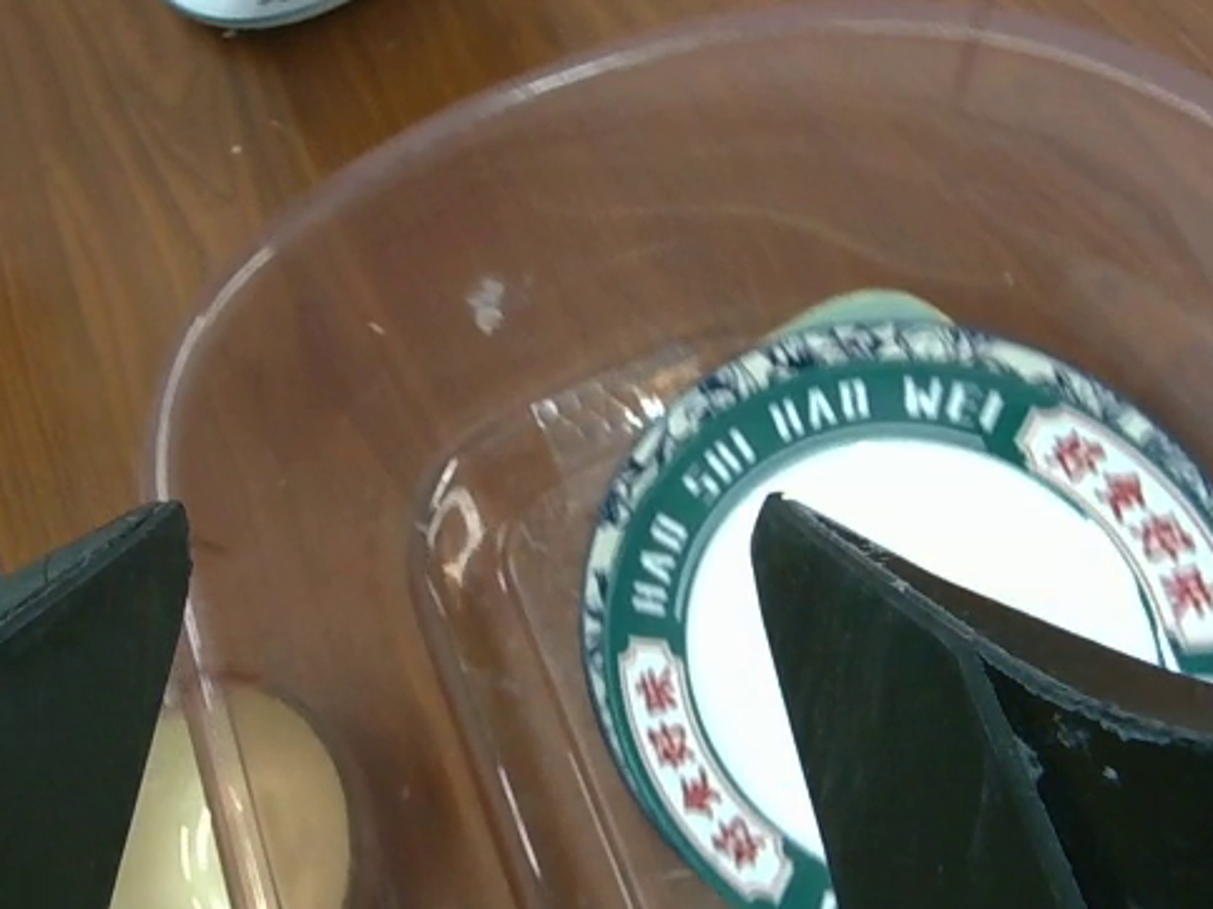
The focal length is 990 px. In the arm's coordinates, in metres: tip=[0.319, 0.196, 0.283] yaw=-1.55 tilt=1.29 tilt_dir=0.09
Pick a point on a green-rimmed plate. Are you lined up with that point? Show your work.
Green-rimmed plate: at (950, 443)
Going straight down, the gripper lands at: (627, 689)
Gap right in the image ≈ 0.117 m
Gap up in the image ≈ 0.080 m
Image right, in the arm's axes = (cos(yaw), sin(yaw)) = (cos(-1.55), sin(-1.55)) = (0.021, -1.000)
Image up, in the arm's axes = (-sin(yaw), cos(yaw)) = (1.000, 0.021)
Move = gap right * image right + gap up * image up = 0.117 * (0.021, -1.000) + 0.080 * (1.000, 0.021) = (0.082, -0.115) m
Target = tip + move = (0.319, 0.196) + (0.082, -0.115) = (0.401, 0.081) m
Length of the move = sqrt(0.082^2 + (-0.115)^2) = 0.141 m
Lined up (within 0.02 m)? 0.141 >= 0.02, so no
